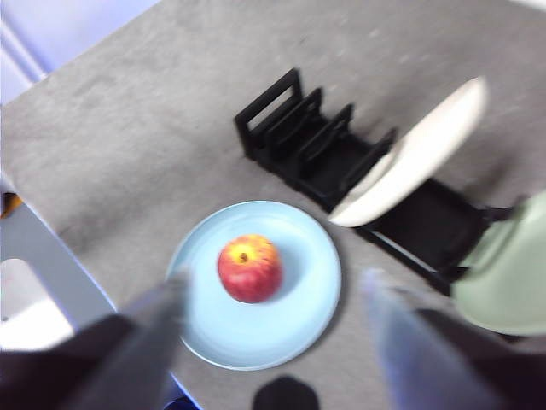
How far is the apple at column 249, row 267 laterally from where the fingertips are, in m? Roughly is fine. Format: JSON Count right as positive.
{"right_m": -0.03}

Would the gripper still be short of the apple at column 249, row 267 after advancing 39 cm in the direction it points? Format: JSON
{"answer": false}

